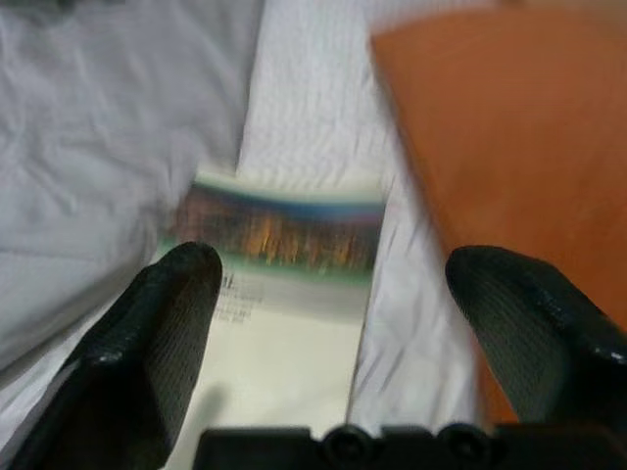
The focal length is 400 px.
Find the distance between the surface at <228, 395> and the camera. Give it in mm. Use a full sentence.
From where the picture was taken, the surface at <228, 395> is about 282 mm away.
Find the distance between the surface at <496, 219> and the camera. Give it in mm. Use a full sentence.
From where the picture was taken, the surface at <496, 219> is about 238 mm away.
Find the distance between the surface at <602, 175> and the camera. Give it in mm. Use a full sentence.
From where the picture was taken, the surface at <602, 175> is about 226 mm away.
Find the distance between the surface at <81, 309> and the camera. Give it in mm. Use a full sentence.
From where the picture was taken, the surface at <81, 309> is about 325 mm away.
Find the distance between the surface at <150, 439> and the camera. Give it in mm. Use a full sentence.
From where the picture was taken, the surface at <150, 439> is about 66 mm away.
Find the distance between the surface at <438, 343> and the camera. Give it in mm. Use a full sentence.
From where the picture was taken, the surface at <438, 343> is about 285 mm away.
